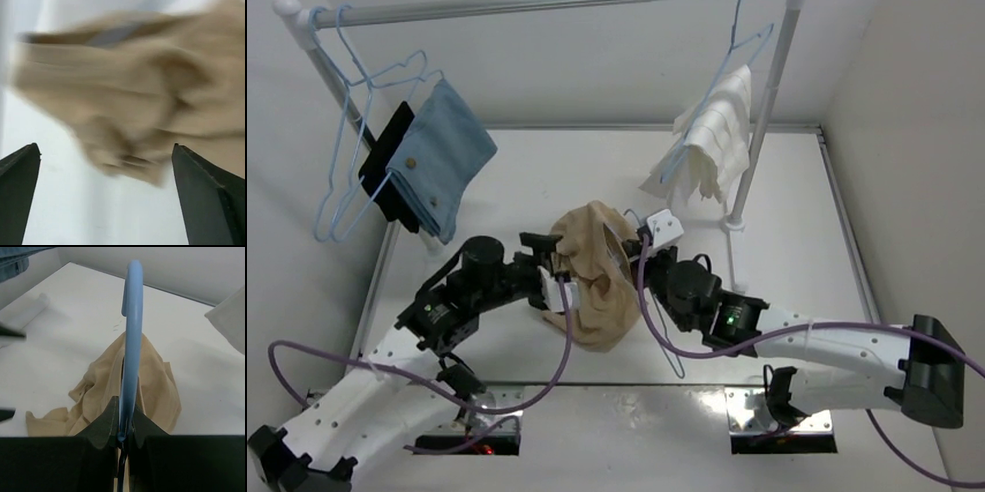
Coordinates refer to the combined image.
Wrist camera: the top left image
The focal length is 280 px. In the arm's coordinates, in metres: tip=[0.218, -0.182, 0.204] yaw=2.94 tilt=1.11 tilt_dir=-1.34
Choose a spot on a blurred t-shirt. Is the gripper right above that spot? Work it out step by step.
Blurred t-shirt: at (171, 102)
Going straight down, the gripper lands at: (229, 143)
Error right in the picture ≈ -0.046 m
Error up in the picture ≈ 0.045 m
Picture right, in the arm's axes = (cos(yaw), sin(yaw)) = (cos(2.94), sin(2.94)) = (-0.980, 0.200)
Picture up, in the arm's axes = (-sin(yaw), cos(yaw)) = (-0.200, -0.980)
Move = error right × picture right + error up × picture up = -0.046 × (-0.980, 0.200) + 0.045 × (-0.200, -0.980) = (0.036, -0.053) m
Target = tip + move = (0.218, -0.182) + (0.036, -0.053) = (0.254, -0.235) m
Length of the move = √(0.036² + (-0.053)²) = 0.064 m
Lined up (within 0.02 m)? 0.064 ≥ 0.02, so no
